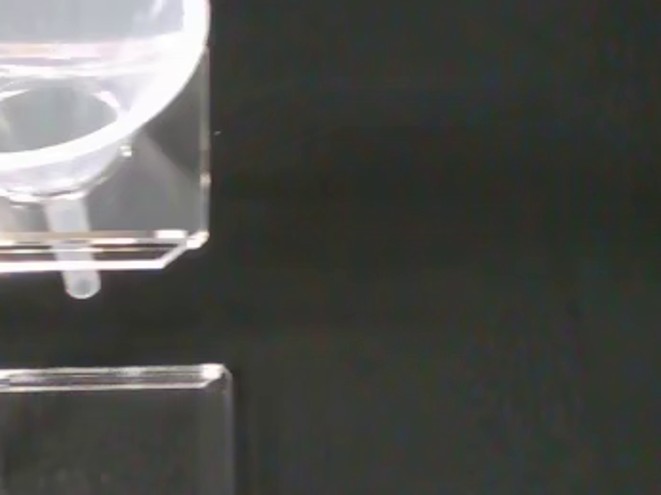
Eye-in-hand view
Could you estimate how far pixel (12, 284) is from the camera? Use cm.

50.1 cm

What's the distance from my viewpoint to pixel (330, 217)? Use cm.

53.3 cm

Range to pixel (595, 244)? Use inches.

20.8 in

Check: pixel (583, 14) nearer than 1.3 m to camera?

yes

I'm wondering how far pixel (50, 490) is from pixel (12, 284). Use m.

0.105 m

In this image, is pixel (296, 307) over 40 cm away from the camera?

yes

